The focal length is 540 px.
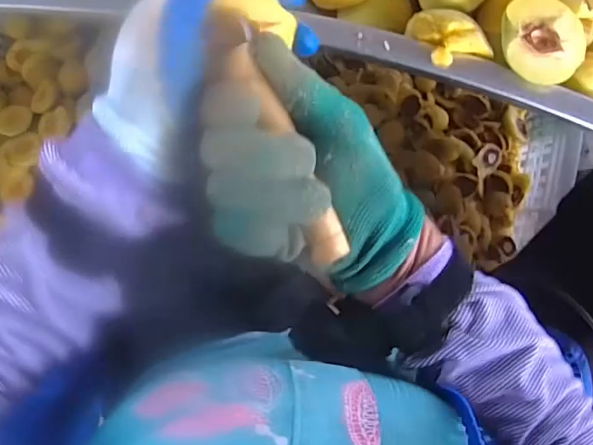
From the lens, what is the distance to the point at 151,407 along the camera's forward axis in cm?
24.0

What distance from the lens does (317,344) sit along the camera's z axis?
1.599 feet

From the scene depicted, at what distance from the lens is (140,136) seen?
0.821ft

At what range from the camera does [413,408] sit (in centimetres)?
25.6

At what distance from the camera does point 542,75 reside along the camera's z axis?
0.320 meters

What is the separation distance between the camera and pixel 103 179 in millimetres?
247

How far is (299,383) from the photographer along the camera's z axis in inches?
10.09

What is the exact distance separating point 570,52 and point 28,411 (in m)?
0.383

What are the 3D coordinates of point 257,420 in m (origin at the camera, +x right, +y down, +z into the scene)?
(-0.016, 0.089, 0.231)

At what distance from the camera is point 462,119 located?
0.606 meters

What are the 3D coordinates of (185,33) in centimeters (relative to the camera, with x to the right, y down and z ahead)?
(-5.1, -9.2, 24.6)

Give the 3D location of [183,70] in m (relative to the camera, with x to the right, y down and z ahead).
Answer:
(-0.053, -0.074, 0.248)

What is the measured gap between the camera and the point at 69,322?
0.272m
